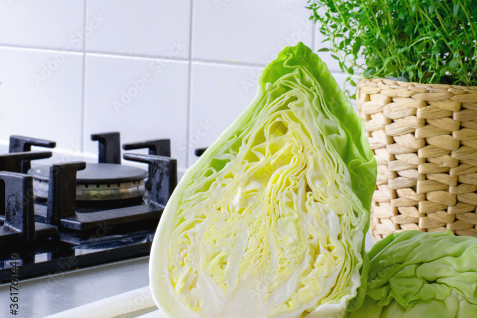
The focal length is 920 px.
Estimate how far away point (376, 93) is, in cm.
79.8
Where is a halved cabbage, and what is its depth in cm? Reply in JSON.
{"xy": [270, 219], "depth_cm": 62.2}
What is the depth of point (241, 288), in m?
0.602
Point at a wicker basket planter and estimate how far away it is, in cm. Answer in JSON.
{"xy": [452, 158], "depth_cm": 77.9}
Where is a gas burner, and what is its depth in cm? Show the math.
Position in the image: (97, 181)
Edges: (32, 181), (143, 181)
Size in the image = 143 - 32 = 111 px
Actual size: about 11.3 cm
Distance from the camera = focal length * actual size / size in the image = 920 * 11.3 / 111 = 93.7 cm
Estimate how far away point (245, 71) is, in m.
1.062
